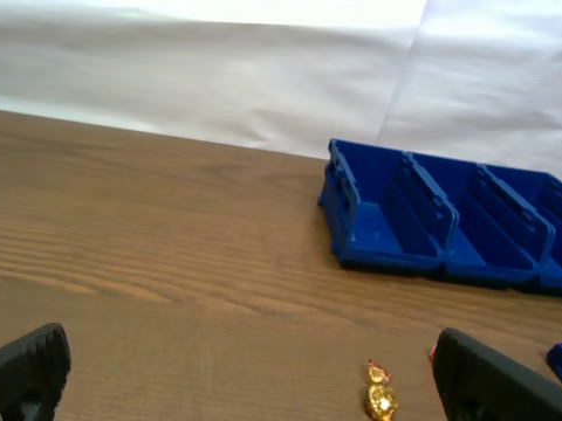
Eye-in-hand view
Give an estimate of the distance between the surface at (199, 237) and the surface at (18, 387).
Close to 32.2 cm.
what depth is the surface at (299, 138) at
Roughly 59.9 cm.
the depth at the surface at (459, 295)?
Looks like 40.7 cm.
